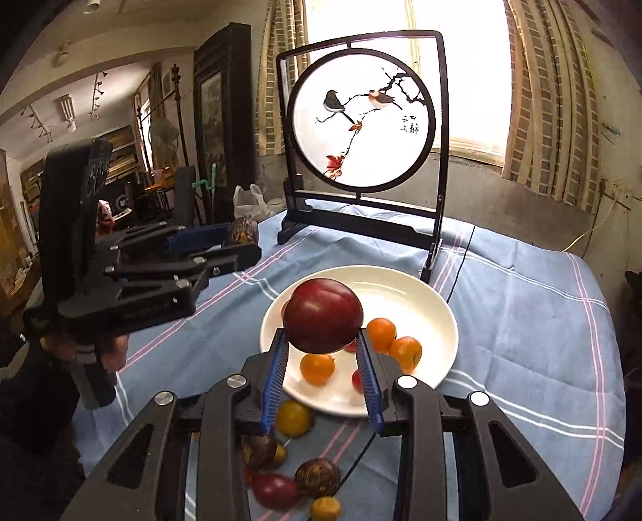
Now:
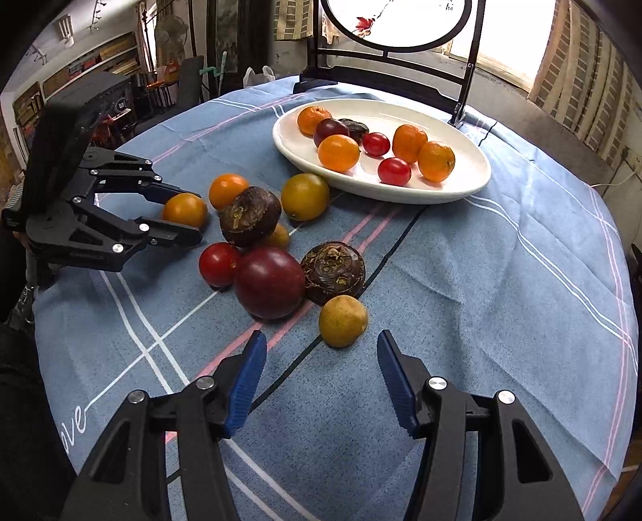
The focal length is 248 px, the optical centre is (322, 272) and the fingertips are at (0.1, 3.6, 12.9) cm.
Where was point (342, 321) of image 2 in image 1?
[322, 515]
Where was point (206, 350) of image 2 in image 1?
out of view
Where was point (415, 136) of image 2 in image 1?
[385, 333]
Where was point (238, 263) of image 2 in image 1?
[253, 482]
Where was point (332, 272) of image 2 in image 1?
[316, 483]
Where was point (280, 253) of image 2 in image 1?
[280, 479]
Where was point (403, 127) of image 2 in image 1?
[374, 323]
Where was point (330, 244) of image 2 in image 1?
[313, 462]
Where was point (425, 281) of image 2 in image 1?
[387, 473]
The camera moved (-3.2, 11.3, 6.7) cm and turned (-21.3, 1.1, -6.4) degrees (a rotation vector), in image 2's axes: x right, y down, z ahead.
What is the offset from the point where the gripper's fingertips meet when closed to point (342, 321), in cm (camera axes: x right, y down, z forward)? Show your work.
Match in image 1: (322, 515)
Lens distortion: too large to triangulate
Depth by eye ≈ 12.6 cm
Right of the camera = (x − centre x) × depth ÷ focal length = (342 − 322) × 12.6 ÷ 248 = 1.0 cm
Down from the camera = (y − centre y) × depth ÷ focal length = (321 − 272) × 12.6 ÷ 248 = 2.5 cm
From the fingertips = (right, down, depth) − fingertips = (1.0, 2.5, 12.6) − (0.1, 3.6, 12.9) = (0.9, -1.1, -0.3) cm
Would the fingertips close on that exact spot? maybe
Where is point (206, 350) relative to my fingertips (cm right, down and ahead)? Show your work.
Match in image 1: out of view, so can't triangulate
Depth by eye ≈ 13.0 cm
Right of the camera ≈ -6.9 cm
Down from the camera ≈ 4.6 cm
From the fingertips = (right, down, depth) − fingertips = (-6.9, 4.6, 13.0) − (0.1, 3.6, 12.9) = (-7.0, 1.0, 0.1) cm
Would the fingertips close on that exact spot? no
